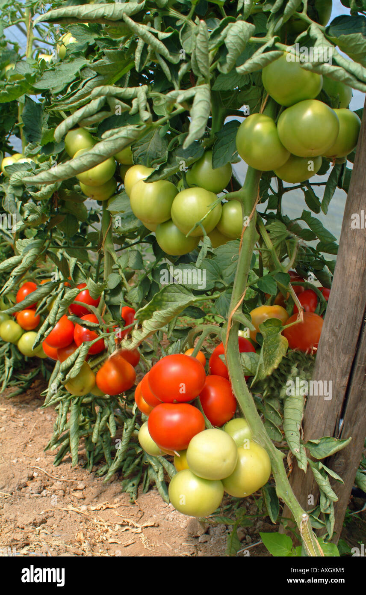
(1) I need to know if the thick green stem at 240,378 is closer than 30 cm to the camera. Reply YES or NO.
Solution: NO.
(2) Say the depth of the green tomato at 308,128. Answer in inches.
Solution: Approximately 25.4 in.
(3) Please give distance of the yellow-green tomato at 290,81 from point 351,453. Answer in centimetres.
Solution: I get 53.2 cm.
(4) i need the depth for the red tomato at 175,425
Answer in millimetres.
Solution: About 710 mm.
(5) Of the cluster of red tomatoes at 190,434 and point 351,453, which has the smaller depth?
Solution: The cluster of red tomatoes at 190,434 is the nearer one.
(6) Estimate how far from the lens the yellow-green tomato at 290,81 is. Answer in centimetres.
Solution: 64.7 cm.
